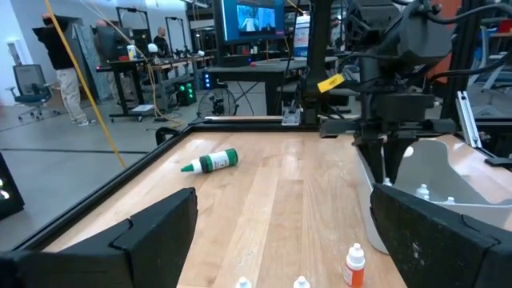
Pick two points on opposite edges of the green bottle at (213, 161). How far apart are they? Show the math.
Real size ≈ 11.9 cm
Edges: (181, 170), (236, 155)
Size in pixels = √((236 - 181)² + (170 - 155)²) = 57 px
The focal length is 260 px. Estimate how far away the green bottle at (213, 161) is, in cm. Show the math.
Depth = focal length × real size / size in pixels = 260 × 11.9 / 57 = 54.3 cm
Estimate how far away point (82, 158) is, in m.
2.920
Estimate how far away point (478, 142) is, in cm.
57.3
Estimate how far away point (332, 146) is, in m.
0.631
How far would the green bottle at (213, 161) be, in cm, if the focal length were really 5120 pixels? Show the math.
Depth = focal length × real size / size in pixels = 5120 × 11.9 / 57 = 1068.9 cm
